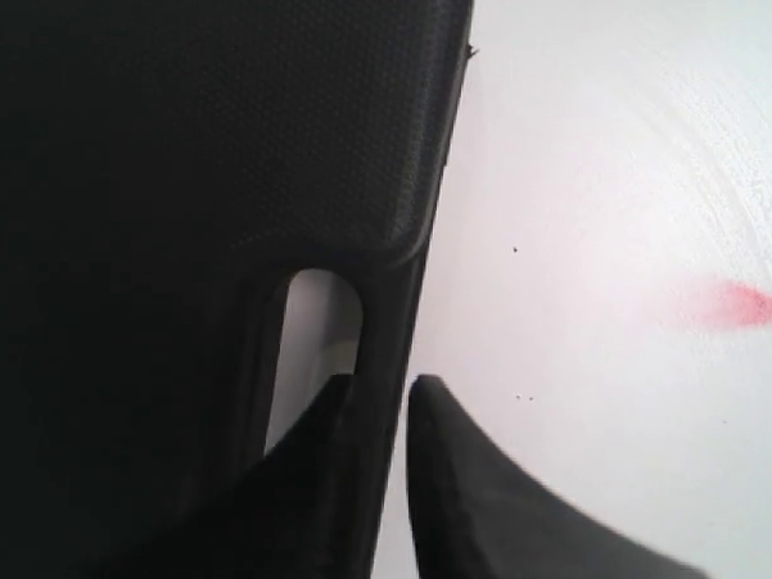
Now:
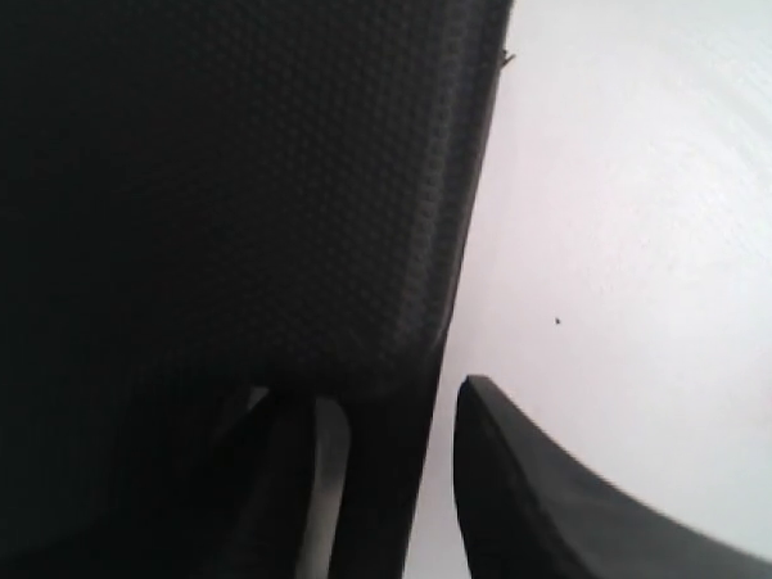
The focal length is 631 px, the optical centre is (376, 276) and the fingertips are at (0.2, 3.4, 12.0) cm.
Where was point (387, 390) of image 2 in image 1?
[389, 267]
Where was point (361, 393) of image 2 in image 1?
[371, 267]
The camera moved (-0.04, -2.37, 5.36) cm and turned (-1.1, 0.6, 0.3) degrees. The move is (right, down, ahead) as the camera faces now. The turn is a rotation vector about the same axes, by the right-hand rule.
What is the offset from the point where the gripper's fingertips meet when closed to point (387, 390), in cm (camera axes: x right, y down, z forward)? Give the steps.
Match in image 1: (389, 267)
Lens distortion: small
Corrected for the turn = (389, 267) rotated by (1.1, -0.6, -0.3) degrees = (382, 255)
Disparity in y = 255 − 390 = -135 px
Pixels from centre = 255 − 276 = -21 px
Depth = (focal length × move down − pixels from centre × move ahead) / disparity = (631 × (-2.37) − (-21) × 5.36) / (-135) = (-1495.47 − (-112.56)) / (-135) = -1382.91 / (-135) = 10.2 cm
Right of the camera = (x − centre x) × depth / focal length = (387 − 376) × 10.2 / 631 = 0.2 cm
Down from the camera = (y − centre y) × depth / focal length = (390 − 276) × 10.2 / 631 = 1.8 cm
Offset = (right, down, depth) − fingertips = (0.2, 1.8, 10.2) − (0.2, 3.4, 12.0) = (0.0, -1.6, -1.8) cm
If I closed now, would that point be between the fingertips? no
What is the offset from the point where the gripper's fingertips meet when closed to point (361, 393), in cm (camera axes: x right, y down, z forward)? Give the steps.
Match in image 1: (371, 267)
Lens distortion: small
Corrected for the turn = (371, 267) rotated by (1.1, -0.6, -0.3) degrees = (364, 255)
Disparity in y = 255 − 393 = -138 px
Pixels from centre = 255 − 276 = -21 px
Depth = (focal length × move down − pixels from centre × move ahead) / disparity = (631 × (-2.37) − (-21) × 5.36) / (-138) = (-1495.47 − (-112.56)) / (-138) = -1382.91 / (-138) = 10.0 cm
Right of the camera = (x − centre x) × depth / focal length = (361 − 376) × 10.0 / 631 = -0.2 cm
Down from the camera = (y − centre y) × depth / focal length = (393 − 276) × 10.0 / 631 = 1.9 cm
Offset = (right, down, depth) − fingertips = (-0.2, 1.9, 10.0) − (0.2, 3.4, 12.0) = (-0.4, -1.5, -2.0) cm
If I closed now, would that point be between the fingertips? no
